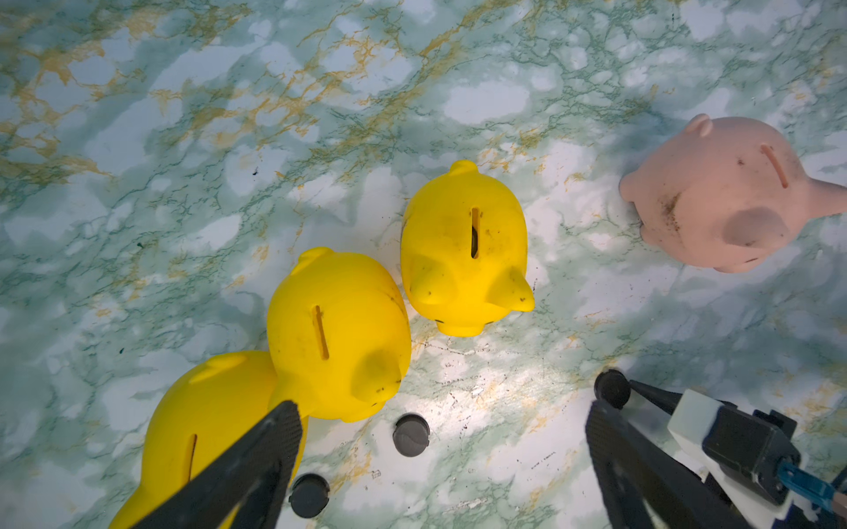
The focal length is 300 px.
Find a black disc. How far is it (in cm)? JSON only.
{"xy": [413, 428], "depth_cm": 28.2}
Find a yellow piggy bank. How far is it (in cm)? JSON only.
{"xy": [463, 245], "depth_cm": 19.0}
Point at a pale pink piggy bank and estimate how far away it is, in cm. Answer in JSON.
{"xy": [725, 195], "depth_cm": 21.1}
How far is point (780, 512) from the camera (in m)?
0.176
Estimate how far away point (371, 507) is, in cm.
28.6
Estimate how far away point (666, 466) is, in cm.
6.7
